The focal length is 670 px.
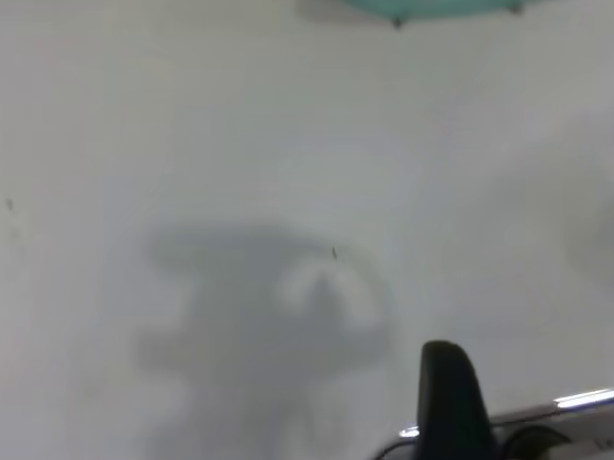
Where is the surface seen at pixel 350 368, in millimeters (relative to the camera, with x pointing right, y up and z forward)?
(28, -87, 421)

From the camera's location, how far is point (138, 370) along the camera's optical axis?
414mm

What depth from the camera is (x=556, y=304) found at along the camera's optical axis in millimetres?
429

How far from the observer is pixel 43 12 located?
428mm

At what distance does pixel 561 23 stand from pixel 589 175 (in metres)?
0.10

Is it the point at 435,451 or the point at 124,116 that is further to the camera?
the point at 124,116

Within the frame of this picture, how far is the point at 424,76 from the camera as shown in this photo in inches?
17.17

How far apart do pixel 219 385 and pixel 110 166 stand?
0.498ft

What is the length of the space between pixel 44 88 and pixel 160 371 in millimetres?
190

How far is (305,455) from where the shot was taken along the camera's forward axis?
41.8 cm

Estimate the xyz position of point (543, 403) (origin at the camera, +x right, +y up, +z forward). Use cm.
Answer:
(15.0, -11.0, 42.5)

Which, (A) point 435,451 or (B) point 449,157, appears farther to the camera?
(B) point 449,157

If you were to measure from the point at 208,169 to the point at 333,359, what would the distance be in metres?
0.14

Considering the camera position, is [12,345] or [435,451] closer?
[435,451]

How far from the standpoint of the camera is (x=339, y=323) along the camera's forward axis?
1.383 feet

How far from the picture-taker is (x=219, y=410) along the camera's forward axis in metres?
0.41

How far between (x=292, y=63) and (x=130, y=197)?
0.437 feet

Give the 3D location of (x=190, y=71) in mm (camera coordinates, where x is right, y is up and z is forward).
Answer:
(-73, 100, 429)

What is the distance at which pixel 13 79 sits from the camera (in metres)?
0.42

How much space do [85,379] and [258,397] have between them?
10.5 cm

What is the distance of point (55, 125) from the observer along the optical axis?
16.65 inches
